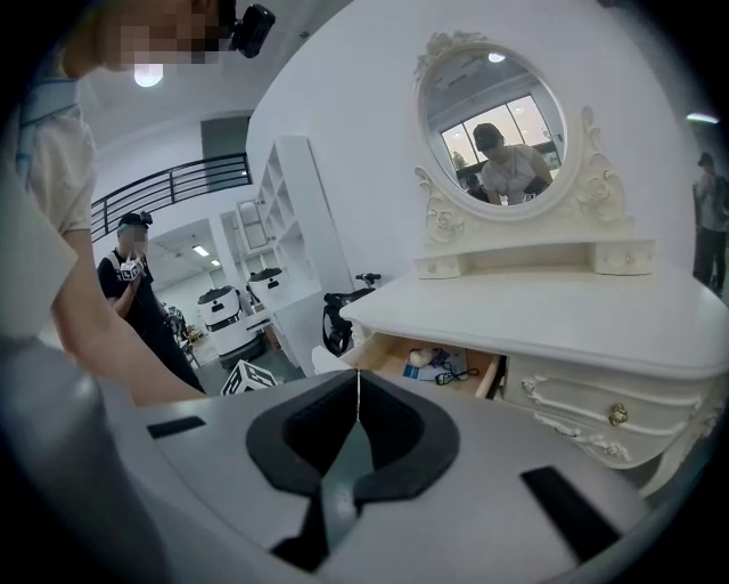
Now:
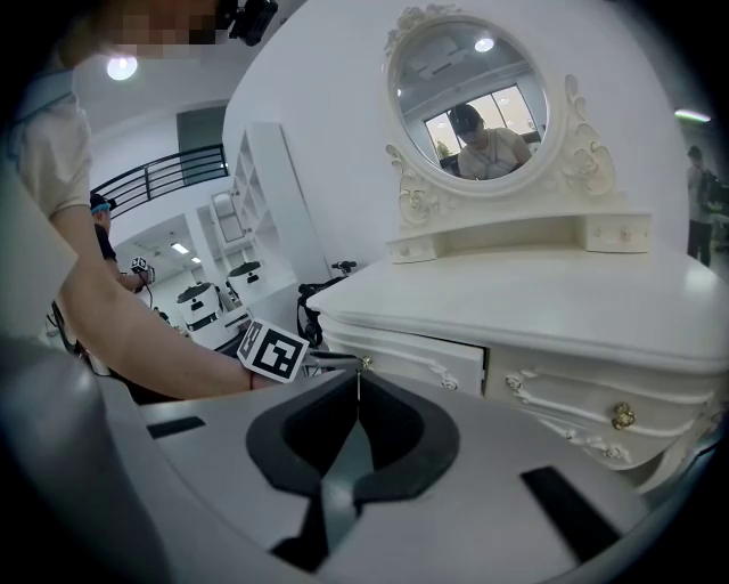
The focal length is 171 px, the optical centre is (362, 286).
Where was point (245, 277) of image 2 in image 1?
[266, 283]
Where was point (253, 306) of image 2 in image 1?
[279, 312]
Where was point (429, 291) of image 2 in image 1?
[458, 307]
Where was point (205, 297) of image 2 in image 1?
[226, 299]
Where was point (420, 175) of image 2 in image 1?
[447, 197]
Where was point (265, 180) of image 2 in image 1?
[293, 193]
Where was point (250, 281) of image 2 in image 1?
[270, 286]
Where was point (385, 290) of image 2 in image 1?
[417, 304]
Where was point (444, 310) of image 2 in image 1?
[473, 325]
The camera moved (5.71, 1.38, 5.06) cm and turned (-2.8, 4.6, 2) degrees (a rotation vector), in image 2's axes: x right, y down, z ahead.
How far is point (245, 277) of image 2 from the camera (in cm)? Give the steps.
Match in image 1: (266, 283)
Lens distortion: too large to triangulate
Depth ≈ 216.3 cm
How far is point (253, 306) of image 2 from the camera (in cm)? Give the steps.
Match in image 1: (279, 312)
Lens distortion: too large to triangulate
Depth ≈ 93.1 cm
